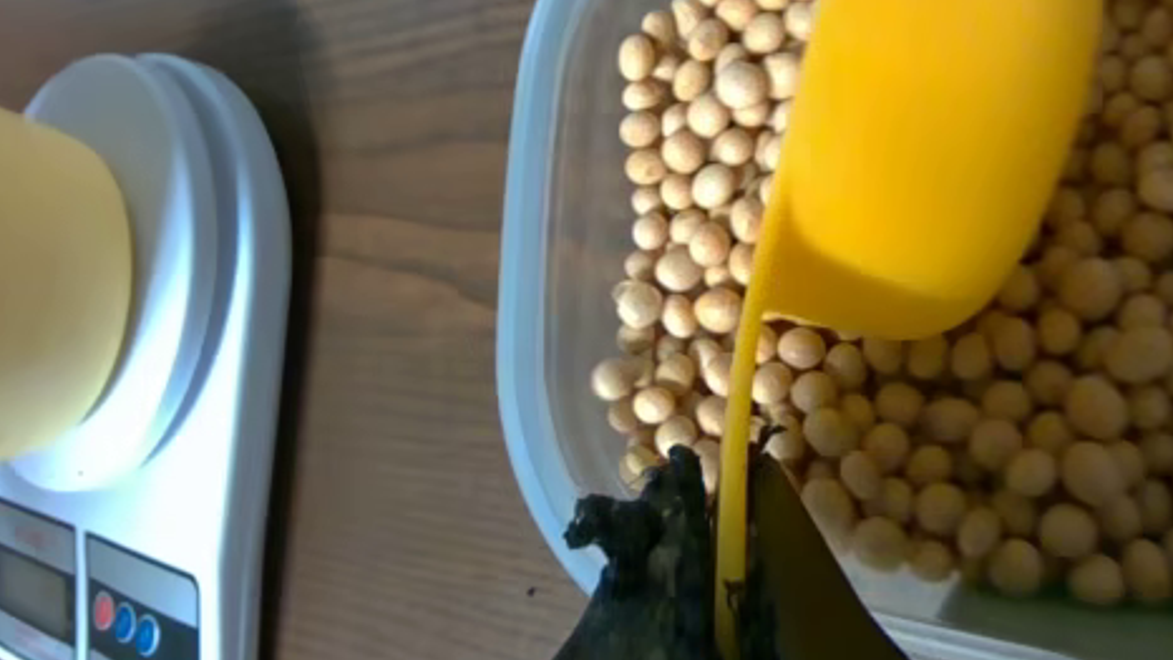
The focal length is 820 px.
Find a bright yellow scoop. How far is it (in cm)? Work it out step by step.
Position in the image: (960, 8)
Endpoints: (797, 103), (1059, 175)
Span in pixels = √((1059 - 797)² + (175 - 103)²) = 272 px
Physical span ≈ 3.2 cm
Distance = focal length × physical span / span in pixels = 820 × 3.2 / 272 = 9.6 cm
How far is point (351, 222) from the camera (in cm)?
25.2
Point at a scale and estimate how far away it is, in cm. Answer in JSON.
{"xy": [122, 510], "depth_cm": 25.8}
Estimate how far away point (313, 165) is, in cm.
26.5
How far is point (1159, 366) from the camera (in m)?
0.101
